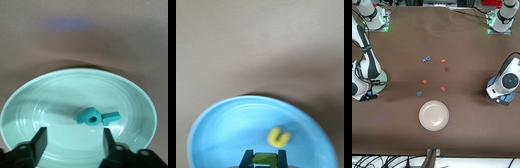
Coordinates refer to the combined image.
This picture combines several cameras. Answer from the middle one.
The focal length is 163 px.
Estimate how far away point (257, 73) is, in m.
0.198
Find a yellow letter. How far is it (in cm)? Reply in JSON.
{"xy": [278, 137], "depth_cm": 20.9}
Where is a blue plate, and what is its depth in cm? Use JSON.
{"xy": [215, 125], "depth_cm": 21.9}
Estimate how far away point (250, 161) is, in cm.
14.1
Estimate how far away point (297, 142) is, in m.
0.208
